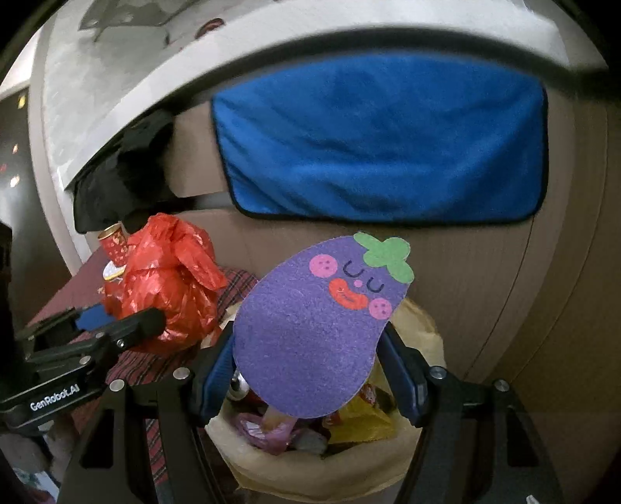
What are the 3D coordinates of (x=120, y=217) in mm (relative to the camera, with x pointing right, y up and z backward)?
(-331, 80, -317)

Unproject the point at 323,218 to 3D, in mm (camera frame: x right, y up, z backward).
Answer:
(15, 47, -248)

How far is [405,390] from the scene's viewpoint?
0.232 feet

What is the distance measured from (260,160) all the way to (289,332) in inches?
7.74

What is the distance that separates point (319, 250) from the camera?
12.7cm

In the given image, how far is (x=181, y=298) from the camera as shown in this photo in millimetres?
143

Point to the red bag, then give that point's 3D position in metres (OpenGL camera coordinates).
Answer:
[167,287], at (-0.093, -0.016, -0.137)

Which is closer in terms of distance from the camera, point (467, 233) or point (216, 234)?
point (467, 233)

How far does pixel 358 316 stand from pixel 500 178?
19.2 centimetres

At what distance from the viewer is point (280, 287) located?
0.373ft

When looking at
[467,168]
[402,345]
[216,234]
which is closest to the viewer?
[402,345]

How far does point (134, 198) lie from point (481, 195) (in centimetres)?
48.5

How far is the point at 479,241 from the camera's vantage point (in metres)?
0.207

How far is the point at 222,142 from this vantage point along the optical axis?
23.8cm

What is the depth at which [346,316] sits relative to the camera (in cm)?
10.3

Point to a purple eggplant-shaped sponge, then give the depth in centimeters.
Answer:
[311, 330], 10.0 centimeters

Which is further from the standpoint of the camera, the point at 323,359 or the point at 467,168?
the point at 467,168

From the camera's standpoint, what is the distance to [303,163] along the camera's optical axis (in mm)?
221

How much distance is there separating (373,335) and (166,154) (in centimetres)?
37.2
